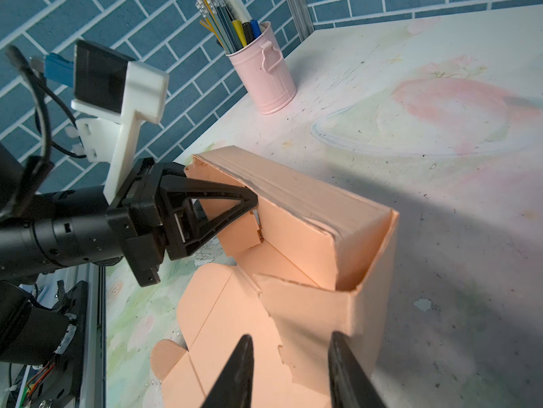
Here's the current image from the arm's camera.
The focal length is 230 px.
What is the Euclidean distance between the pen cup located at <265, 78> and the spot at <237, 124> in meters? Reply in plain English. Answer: It comes to 0.127 meters.
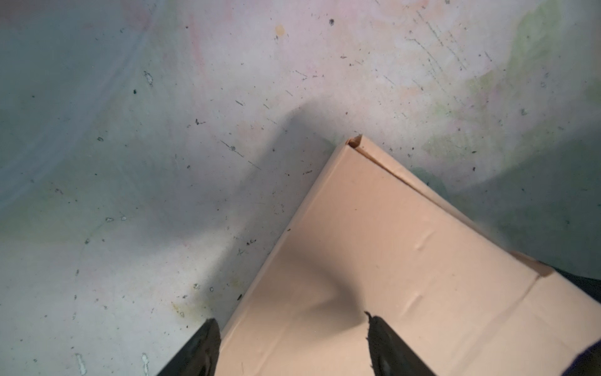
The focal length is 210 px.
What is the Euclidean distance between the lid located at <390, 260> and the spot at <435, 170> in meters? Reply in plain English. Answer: It comes to 0.083 meters.
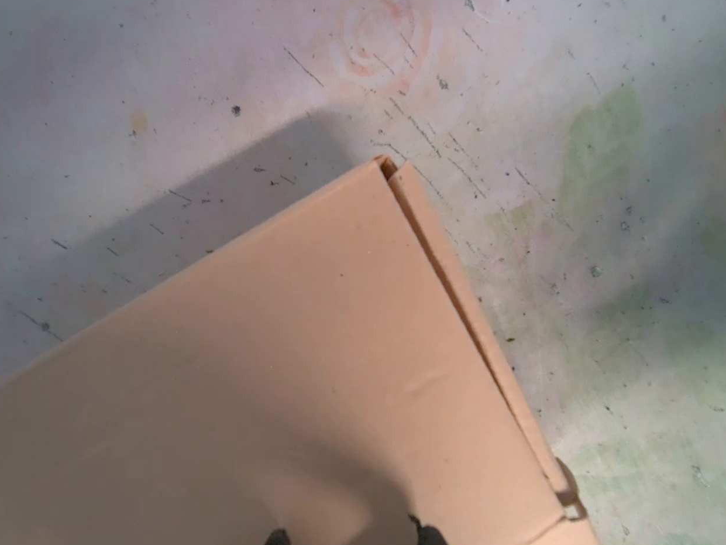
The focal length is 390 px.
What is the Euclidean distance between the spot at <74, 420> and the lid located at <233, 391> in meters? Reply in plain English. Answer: It comes to 0.037 meters.
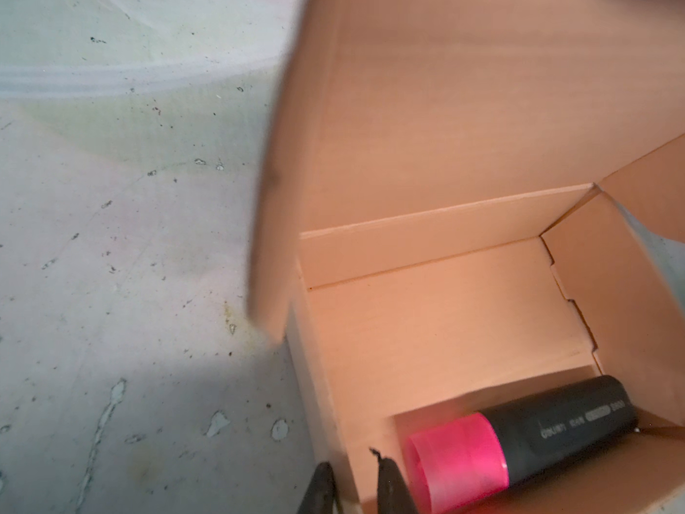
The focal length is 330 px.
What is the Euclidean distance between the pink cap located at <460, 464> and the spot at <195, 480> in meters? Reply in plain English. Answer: It comes to 0.096 meters.
